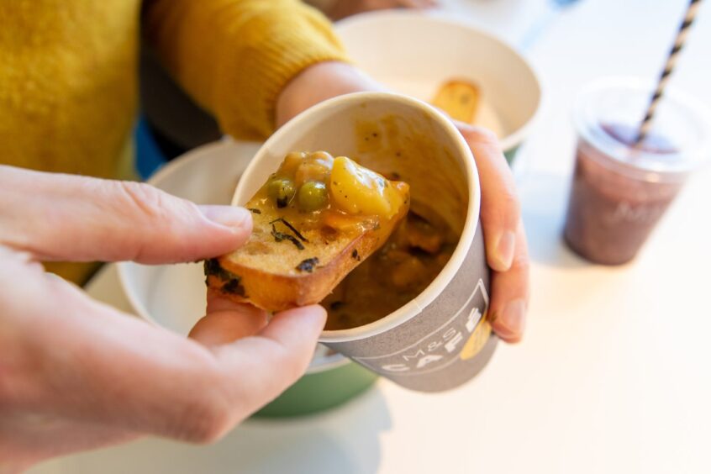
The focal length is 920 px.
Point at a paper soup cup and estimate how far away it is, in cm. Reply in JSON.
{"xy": [434, 181], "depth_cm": 34.2}
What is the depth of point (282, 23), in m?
0.418
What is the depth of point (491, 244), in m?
0.328
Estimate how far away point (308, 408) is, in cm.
40.6
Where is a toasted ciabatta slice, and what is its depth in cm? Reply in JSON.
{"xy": [309, 232], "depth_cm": 30.4}
